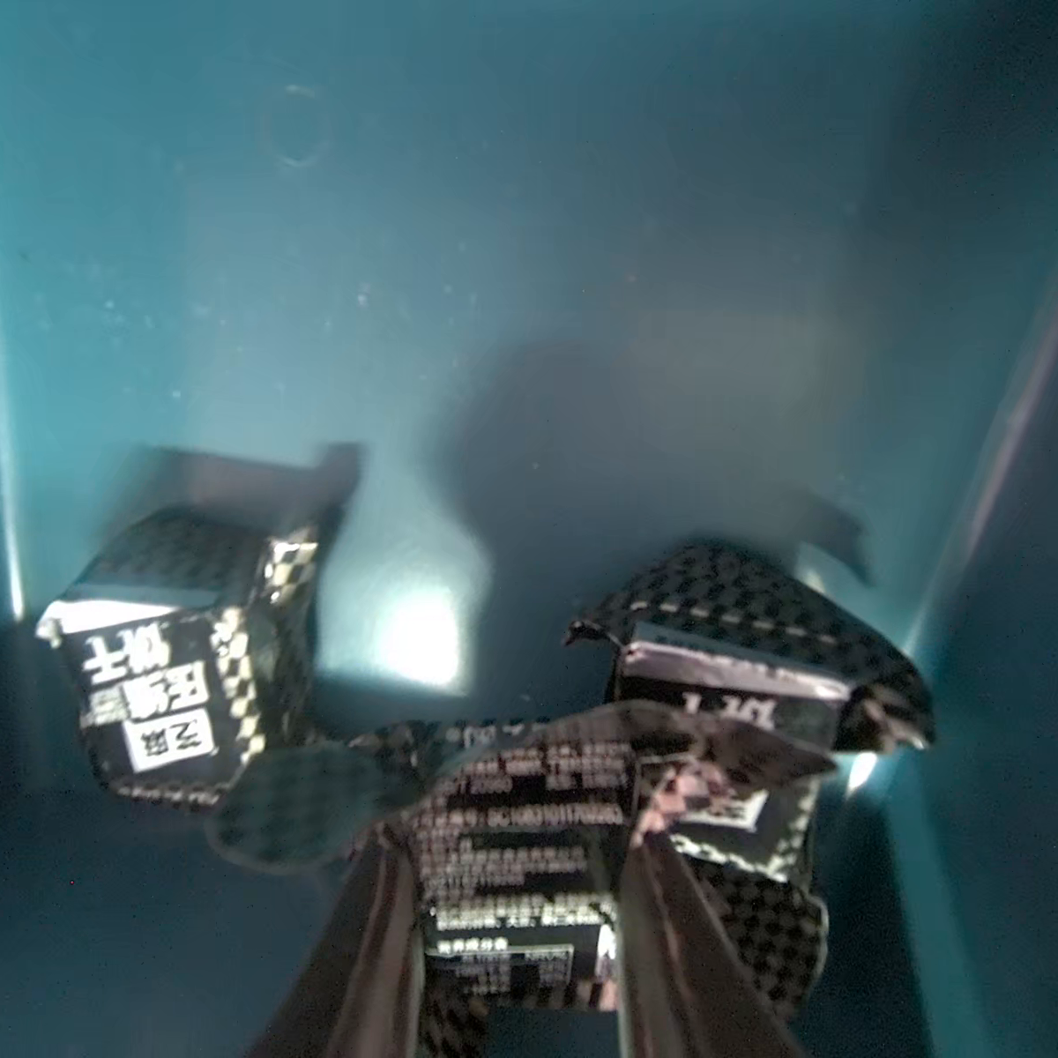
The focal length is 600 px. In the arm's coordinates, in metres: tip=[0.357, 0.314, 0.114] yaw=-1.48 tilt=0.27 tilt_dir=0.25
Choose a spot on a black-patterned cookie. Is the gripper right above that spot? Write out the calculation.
Black-patterned cookie: at (523, 823)
Where the gripper would land: (516, 858)
Gap right in the image ≈ 0.001 m
Gap up in the image ≈ 0.015 m
Image right, in the arm's axes = (cos(yaw), sin(yaw)) = (cos(-1.48), sin(-1.48)) = (0.091, -0.996)
Image up, in the arm's axes = (-sin(yaw), cos(yaw)) = (0.996, 0.091)
Move = gap right * image right + gap up * image up = 0.001 * (0.091, -0.996) + 0.015 * (0.996, 0.091) = (0.015, 0.000) m
Goal = tip + move = (0.357, 0.314) + (0.015, 0.000) = (0.372, 0.314) m
Distance to move = sqrt(0.015^2 + 0.000^2) = 0.015 m
Lined up (within 0.02 m)? 0.015 < 0.02, so yes
